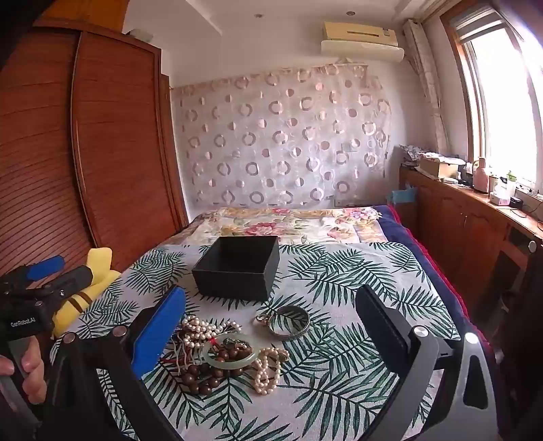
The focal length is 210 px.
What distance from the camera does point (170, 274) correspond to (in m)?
0.43

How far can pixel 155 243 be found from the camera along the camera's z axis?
3.997 feet

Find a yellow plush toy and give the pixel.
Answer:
[87,291]

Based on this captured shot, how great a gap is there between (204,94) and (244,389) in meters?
2.52

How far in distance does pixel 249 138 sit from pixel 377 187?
1.46m

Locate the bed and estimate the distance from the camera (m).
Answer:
(357, 271), 0.367 m

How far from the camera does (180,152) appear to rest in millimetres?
2208

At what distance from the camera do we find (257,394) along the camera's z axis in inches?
7.10

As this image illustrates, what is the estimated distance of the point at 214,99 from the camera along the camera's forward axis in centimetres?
192.2

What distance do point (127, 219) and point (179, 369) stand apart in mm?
1052

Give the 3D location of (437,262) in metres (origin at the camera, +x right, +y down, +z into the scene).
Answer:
(1.312, 0.257, 1.232)

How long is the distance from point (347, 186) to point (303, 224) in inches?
40.75

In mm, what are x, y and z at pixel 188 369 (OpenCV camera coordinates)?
(-99, 169, 197)

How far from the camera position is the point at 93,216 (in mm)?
730

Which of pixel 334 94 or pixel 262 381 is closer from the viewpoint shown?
pixel 262 381

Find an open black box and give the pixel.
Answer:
(238, 271)

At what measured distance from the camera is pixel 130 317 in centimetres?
29.8

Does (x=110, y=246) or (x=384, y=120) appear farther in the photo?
(x=384, y=120)

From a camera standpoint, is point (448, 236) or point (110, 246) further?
point (448, 236)

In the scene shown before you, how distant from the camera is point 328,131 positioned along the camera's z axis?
1.90m
